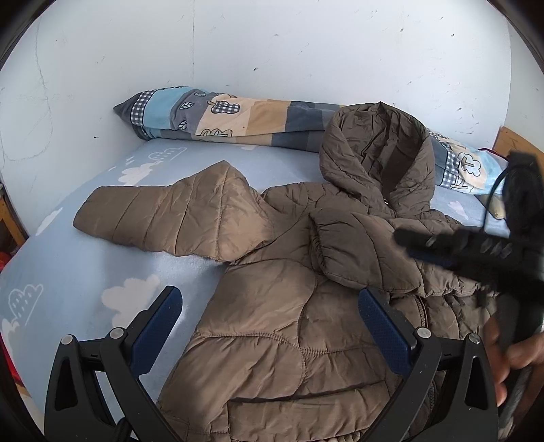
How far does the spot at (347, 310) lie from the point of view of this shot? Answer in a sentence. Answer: The spot at (347, 310) is at a depth of 0.195 m.
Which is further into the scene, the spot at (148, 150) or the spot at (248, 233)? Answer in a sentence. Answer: Seen from the camera, of the spot at (148, 150) and the spot at (248, 233) the further one is the spot at (148, 150).
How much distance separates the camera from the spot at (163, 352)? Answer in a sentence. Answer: Measured from the camera, the spot at (163, 352) is 0.179 m away.
